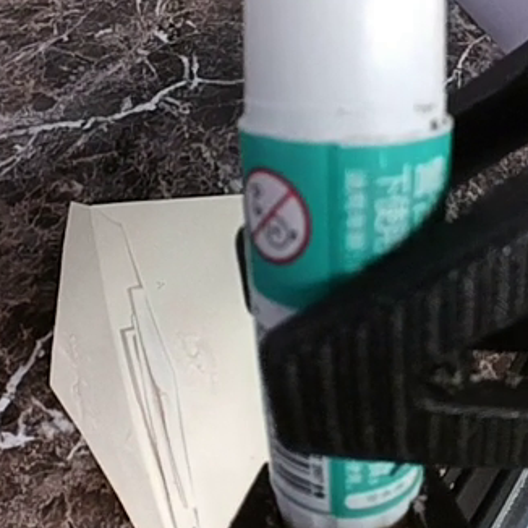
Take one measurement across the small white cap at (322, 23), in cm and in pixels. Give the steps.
Physical size: about 2.0 cm
Opposite edges: (244, 22), (445, 27)
Size in pixels = sqrt((445 - 244)^2 + (27 - 22)^2) = 201 px
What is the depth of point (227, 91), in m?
0.414
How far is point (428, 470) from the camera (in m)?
0.084
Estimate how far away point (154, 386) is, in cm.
28.3
